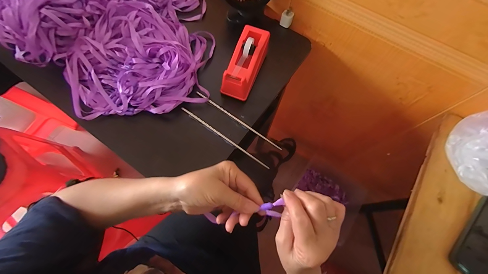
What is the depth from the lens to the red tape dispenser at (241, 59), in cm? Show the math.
Opposite edges: (260, 28), (230, 96)
Real size across the view ~ 16.3 cm
Size in pixels = sqrt((260 - 230)**2 + (96 - 28)**2) = 74 px
Focal length ~ 220 px
Depth = focal length * real size / size in pixels = 220 * 16.3 / 74 = 48.5 cm
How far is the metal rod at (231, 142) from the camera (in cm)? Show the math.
Opposite edges: (181, 108), (268, 169)
Real size across the view ~ 22.0 cm
Size in pixels = sqrt((268 - 181)**2 + (169 - 108)**2) = 106 px
Depth = focal length * real size / size in pixels = 220 * 22.0 / 106 = 45.7 cm
